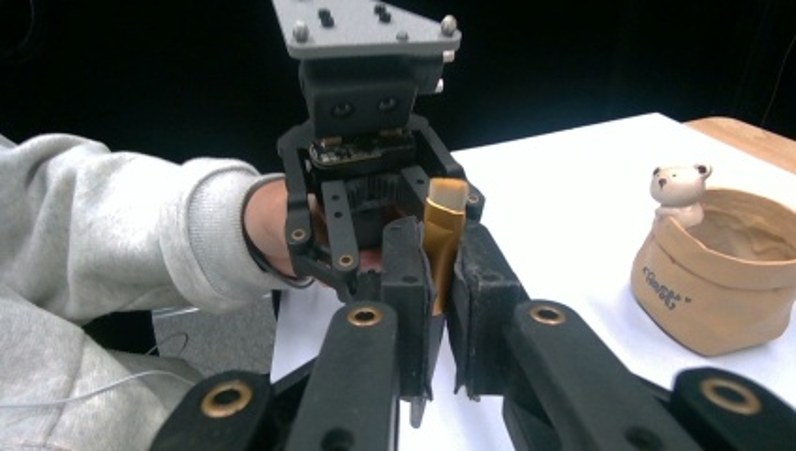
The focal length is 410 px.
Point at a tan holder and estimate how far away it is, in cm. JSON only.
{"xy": [714, 267], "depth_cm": 21.8}
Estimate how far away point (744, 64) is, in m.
1.140
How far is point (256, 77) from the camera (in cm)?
94.8
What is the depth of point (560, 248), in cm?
35.1
